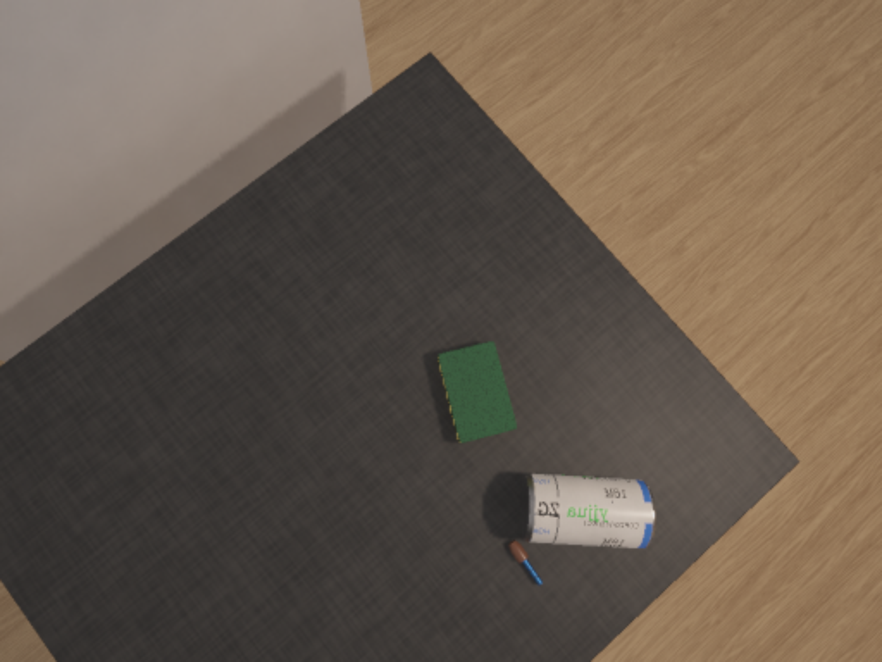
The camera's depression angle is 80 degrees.
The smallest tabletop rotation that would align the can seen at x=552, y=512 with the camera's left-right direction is 3 degrees.
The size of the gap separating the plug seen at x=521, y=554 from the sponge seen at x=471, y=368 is 0.109m.
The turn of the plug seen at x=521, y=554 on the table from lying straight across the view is 55 degrees.
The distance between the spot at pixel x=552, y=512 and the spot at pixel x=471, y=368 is 0.165m.
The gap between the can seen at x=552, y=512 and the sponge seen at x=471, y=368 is 0.046m.
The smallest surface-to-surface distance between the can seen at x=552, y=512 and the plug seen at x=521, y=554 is 0.014m.
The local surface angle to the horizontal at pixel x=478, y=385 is 0 degrees.
